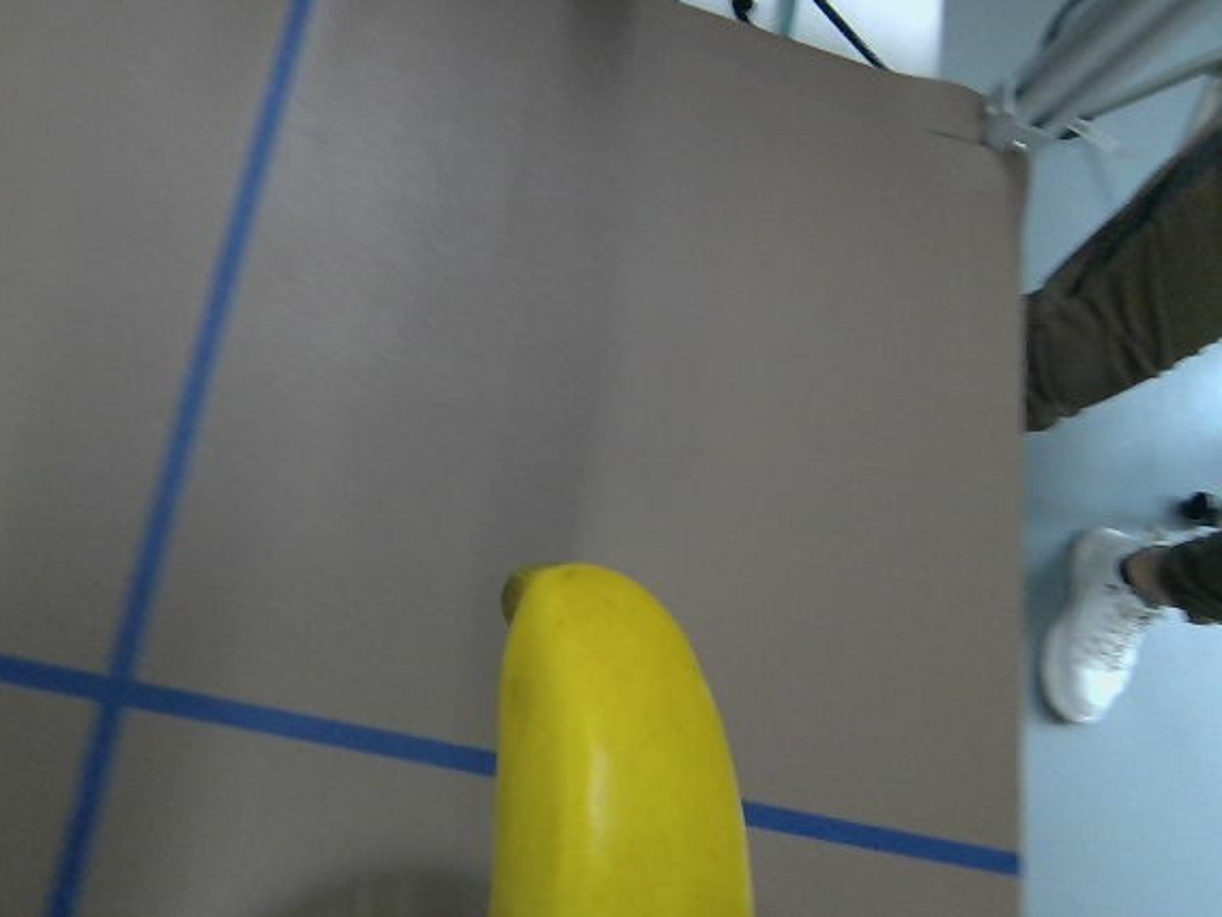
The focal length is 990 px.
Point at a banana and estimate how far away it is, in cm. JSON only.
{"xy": [623, 862], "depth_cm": 14.5}
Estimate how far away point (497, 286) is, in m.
0.457
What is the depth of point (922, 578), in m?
0.487
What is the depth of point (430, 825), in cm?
39.3
